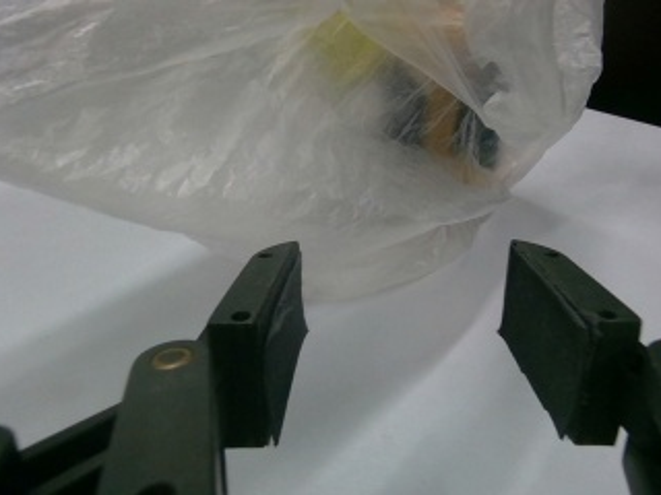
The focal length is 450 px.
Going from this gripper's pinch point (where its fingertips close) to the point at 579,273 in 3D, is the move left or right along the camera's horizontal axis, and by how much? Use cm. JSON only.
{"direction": "right", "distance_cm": 3.0}

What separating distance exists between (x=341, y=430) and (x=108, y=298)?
0.468 feet

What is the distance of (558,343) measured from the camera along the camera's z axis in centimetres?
7.6

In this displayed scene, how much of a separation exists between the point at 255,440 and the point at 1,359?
0.185 m

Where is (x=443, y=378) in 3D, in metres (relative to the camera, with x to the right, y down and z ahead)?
(0.052, 0.060, 0.203)

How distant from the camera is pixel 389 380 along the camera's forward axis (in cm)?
20.2

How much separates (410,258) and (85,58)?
0.624 feet

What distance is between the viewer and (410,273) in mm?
261

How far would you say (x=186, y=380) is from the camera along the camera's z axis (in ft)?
0.207

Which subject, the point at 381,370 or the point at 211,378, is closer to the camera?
the point at 211,378

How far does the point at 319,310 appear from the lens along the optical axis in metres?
0.239

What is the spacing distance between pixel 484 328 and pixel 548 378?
0.157m

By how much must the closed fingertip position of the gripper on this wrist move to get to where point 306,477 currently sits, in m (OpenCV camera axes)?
(-0.026, 0.077, 0.053)

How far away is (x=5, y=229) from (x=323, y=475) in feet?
0.818

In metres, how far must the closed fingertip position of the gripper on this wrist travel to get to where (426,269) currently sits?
0.160

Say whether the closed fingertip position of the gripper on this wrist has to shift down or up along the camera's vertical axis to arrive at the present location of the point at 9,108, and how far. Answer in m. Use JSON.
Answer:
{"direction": "up", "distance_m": 0.037}

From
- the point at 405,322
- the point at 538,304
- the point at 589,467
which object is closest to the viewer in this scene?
the point at 538,304

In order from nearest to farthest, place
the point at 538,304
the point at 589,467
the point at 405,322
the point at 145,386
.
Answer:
the point at 145,386, the point at 538,304, the point at 589,467, the point at 405,322

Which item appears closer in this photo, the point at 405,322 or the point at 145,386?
the point at 145,386

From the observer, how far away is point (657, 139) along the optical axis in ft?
1.585

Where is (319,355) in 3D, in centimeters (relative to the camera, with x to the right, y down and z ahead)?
(-0.5, 5.1, 21.3)

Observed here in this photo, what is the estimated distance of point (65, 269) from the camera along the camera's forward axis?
0.260 metres

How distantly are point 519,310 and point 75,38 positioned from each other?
0.384ft

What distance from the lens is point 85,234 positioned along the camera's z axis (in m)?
0.288

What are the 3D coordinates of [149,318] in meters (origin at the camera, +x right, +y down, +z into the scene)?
(-0.090, 0.036, 0.230)

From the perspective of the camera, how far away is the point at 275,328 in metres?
0.081
